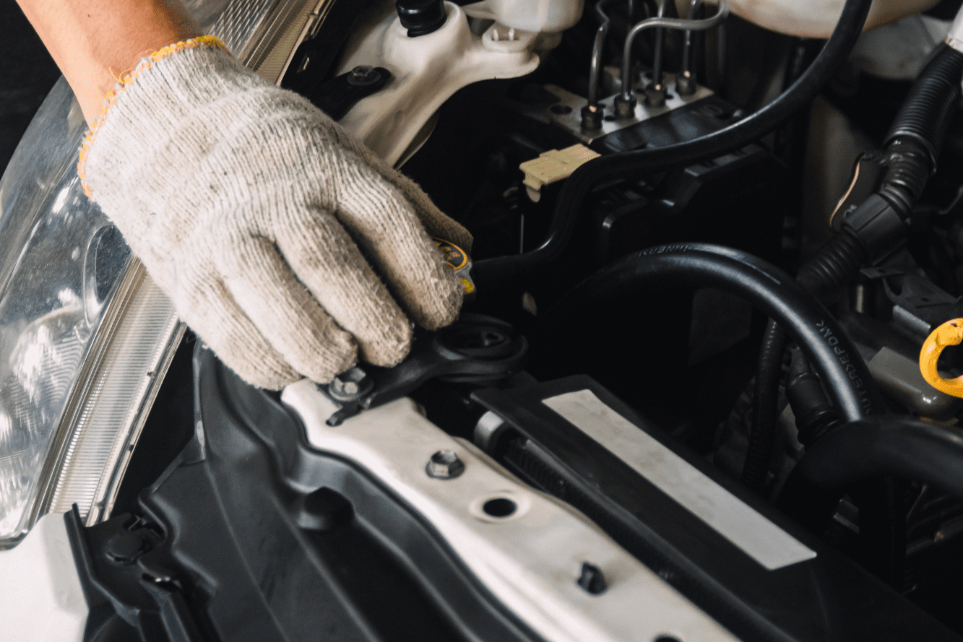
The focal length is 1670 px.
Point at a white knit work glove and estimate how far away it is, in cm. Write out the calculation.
Location: (268, 218)
Edge pixels: (113, 97), (408, 331)
Size in pixels = sqrt((408 - 113)^2 + (331 - 97)^2) = 377 px
Physical size: about 15.2 cm
Depth = focal length * physical size / size in pixels = 1670 * 15.2 / 377 = 67.3 cm
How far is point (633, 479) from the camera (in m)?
0.636
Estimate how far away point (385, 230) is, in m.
0.671
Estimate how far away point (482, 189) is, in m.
0.873
